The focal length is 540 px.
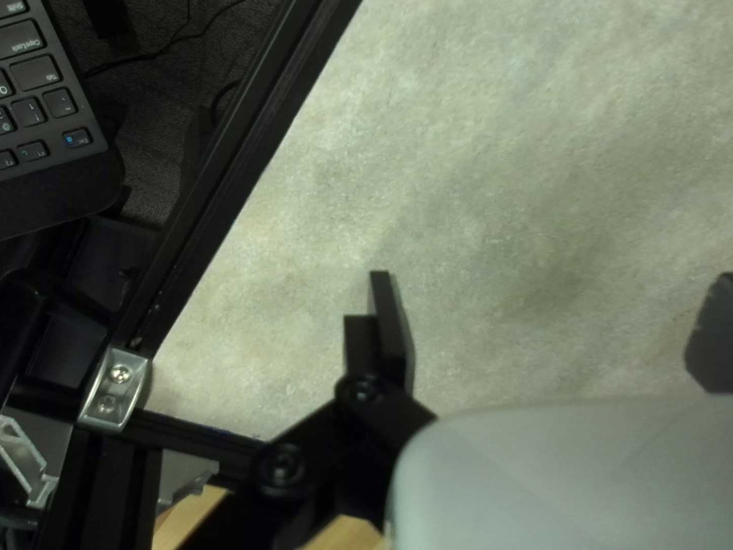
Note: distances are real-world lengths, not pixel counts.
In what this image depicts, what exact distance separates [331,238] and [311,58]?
72 mm

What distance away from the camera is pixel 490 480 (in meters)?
0.072

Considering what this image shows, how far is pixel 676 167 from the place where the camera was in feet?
0.820

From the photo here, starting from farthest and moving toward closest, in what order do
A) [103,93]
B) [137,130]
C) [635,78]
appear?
[137,130]
[103,93]
[635,78]

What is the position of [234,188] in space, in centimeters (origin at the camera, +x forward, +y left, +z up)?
(20.3, 5.0, 3.3)

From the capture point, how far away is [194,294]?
223 mm

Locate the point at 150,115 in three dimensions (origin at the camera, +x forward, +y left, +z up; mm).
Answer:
(1012, 415, 306)

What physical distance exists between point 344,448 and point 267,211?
12.9cm

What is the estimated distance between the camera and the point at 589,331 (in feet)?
0.970

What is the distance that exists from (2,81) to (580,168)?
1.025ft

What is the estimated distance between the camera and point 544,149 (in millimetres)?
228

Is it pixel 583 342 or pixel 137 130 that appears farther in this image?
pixel 137 130

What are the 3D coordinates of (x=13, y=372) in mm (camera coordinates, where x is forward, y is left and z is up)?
(273, 187, -52)

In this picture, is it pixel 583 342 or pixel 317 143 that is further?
pixel 583 342

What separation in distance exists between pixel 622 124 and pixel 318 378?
175mm

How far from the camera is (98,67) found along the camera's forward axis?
3.014ft

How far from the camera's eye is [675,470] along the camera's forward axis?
73mm

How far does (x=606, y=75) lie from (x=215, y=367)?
204 mm

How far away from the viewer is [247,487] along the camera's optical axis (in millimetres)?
94

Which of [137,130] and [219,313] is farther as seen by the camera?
[137,130]

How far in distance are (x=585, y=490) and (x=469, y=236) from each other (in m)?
0.178

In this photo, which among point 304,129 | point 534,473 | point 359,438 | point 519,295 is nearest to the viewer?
point 534,473

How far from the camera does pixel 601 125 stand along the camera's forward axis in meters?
0.229
